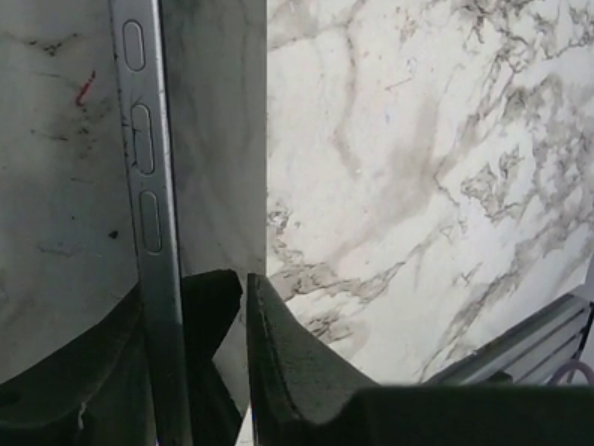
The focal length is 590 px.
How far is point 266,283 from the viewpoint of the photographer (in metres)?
0.135

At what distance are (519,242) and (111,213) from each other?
0.313 metres

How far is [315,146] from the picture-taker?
190mm

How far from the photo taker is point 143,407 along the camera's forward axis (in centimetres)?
9.3

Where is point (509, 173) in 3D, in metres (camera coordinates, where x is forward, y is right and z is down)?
(0.334, 0.115, -0.027)

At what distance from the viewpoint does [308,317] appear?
21.9cm

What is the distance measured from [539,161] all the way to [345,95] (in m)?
0.217

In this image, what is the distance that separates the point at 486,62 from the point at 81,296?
20.7 centimetres

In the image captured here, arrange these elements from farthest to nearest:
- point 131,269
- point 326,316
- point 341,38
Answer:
point 326,316
point 341,38
point 131,269

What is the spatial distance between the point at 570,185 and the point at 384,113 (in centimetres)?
27.6

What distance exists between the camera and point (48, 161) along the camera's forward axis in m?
0.119

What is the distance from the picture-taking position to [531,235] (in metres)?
0.403

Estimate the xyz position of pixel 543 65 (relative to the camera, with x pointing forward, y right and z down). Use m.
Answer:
(0.321, 0.129, -0.083)

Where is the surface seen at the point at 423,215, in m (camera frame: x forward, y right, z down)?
(0.268, 0.055, -0.003)

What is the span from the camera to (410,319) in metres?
0.294

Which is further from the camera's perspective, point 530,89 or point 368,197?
point 530,89

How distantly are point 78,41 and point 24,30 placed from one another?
1.2cm

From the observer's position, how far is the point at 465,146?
0.279m

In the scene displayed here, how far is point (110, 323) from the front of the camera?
0.104 metres

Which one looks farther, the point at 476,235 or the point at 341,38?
the point at 476,235

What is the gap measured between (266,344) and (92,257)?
0.059 meters

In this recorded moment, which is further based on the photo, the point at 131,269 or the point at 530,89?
the point at 530,89

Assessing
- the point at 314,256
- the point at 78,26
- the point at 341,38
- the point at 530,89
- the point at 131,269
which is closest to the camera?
the point at 78,26
